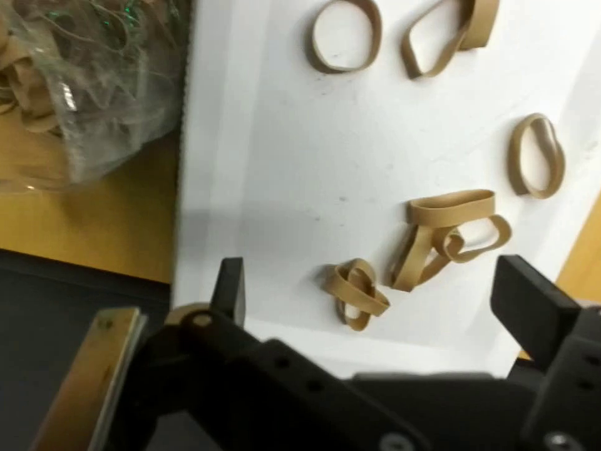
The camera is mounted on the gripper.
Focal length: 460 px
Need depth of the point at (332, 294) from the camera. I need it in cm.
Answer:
32.6 centimetres.
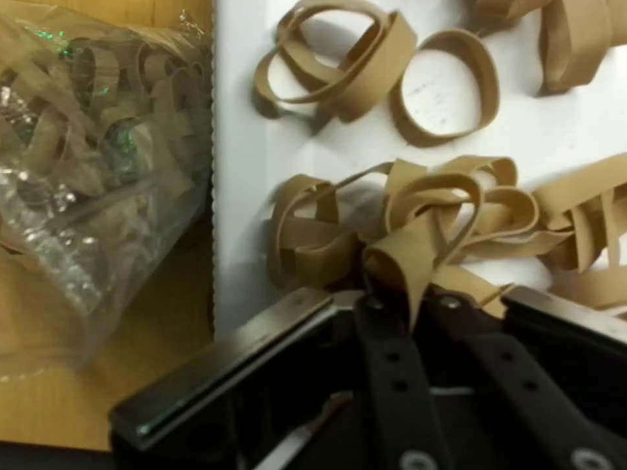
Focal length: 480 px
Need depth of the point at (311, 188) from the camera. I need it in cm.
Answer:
20.4 centimetres.
